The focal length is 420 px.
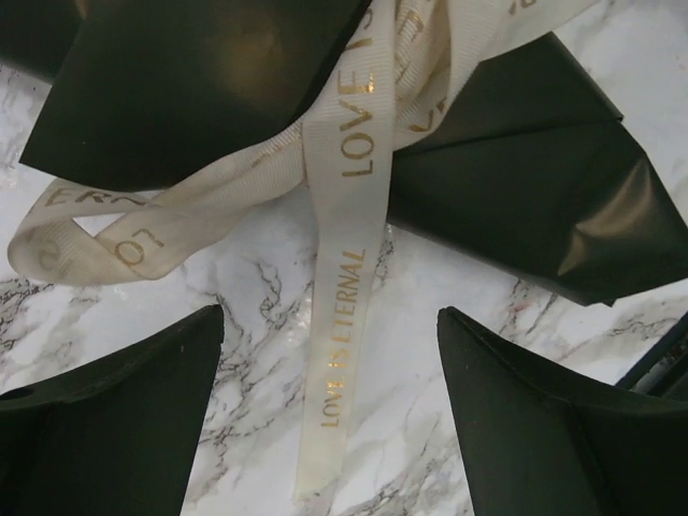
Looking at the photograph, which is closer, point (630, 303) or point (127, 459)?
point (127, 459)

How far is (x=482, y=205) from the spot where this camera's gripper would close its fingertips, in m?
0.07

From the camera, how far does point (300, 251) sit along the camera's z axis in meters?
0.19

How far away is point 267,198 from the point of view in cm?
12.7

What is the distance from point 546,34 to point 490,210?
0.06 meters

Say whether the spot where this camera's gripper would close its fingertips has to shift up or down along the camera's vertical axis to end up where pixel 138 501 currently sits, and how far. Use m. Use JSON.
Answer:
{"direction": "down", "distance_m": 0.034}

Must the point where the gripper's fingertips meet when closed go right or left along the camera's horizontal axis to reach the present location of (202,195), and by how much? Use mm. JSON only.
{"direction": "left", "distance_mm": 35}

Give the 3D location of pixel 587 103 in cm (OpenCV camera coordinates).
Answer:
(8.3, -5.5, 14.3)

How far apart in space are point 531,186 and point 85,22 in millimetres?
143

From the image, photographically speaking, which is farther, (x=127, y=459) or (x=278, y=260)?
(x=278, y=260)

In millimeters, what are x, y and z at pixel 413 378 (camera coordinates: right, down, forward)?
(36, 62, 225)

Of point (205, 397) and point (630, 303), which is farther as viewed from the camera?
point (630, 303)

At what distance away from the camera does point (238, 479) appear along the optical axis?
232 millimetres

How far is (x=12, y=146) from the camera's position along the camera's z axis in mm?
158

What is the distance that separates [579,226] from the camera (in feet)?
0.54

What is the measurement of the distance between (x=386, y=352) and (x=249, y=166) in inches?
5.19

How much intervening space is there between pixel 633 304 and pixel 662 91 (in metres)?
0.11

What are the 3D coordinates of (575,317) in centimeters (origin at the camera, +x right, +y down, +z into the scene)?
(12.4, 3.0, 22.7)

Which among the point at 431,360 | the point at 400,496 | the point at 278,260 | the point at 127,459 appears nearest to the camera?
the point at 127,459

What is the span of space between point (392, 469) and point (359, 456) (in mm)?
24

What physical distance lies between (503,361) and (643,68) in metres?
0.17

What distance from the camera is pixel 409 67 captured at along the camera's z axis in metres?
0.11

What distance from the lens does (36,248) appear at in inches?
4.70

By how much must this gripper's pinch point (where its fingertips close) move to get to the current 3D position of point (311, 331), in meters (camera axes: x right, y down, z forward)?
(-0.011, 0.015, 0.057)

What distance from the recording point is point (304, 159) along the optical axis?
12.1cm

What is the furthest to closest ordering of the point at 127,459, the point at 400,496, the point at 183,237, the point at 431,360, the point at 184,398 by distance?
1. the point at 400,496
2. the point at 431,360
3. the point at 183,237
4. the point at 184,398
5. the point at 127,459

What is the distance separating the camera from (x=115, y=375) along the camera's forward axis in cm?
8.7
